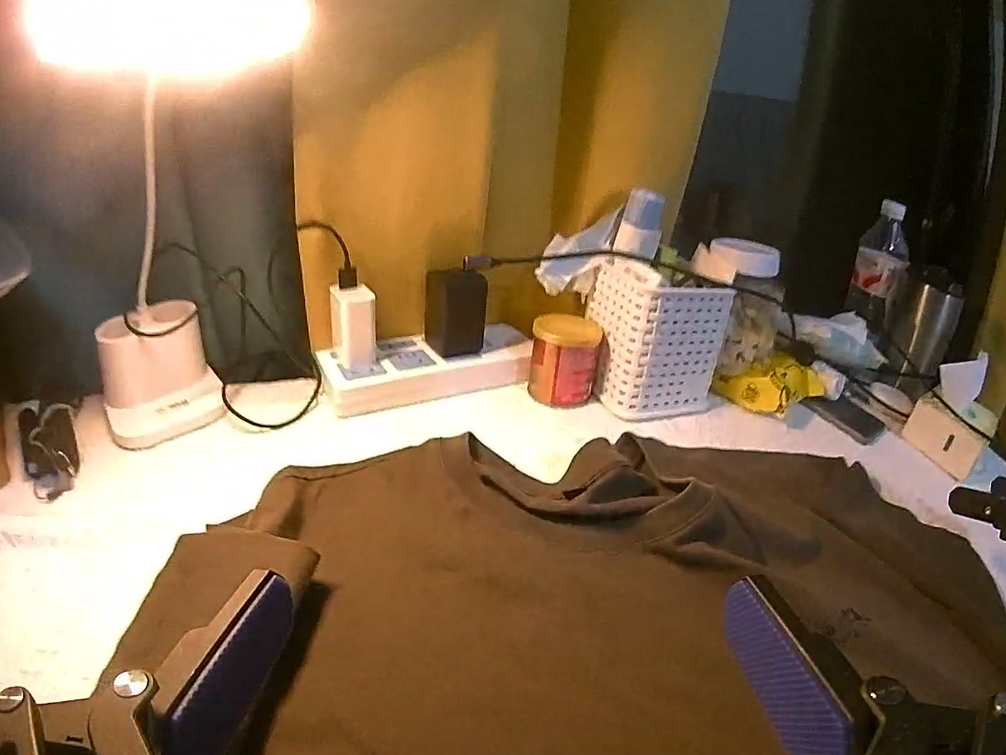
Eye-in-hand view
Against the lit desk lamp, in depth from the camera, the small crew-neck T-shirt at (514, 672) is closer.
Measured against the power strip, the lit desk lamp falls to the left in the image.
Looking at the image, the lit desk lamp is positioned relative to the small crew-neck T-shirt at (514, 672) in this vertical direction: up.
Toward the power strip, the small crew-neck T-shirt at (514, 672) must move in the image in this vertical direction: up.
the location of the red tin at (565, 371) relative to the small crew-neck T-shirt at (514, 672), in camera left/right, up/down, forward/back: 41 mm right, 153 mm up and 182 mm forward
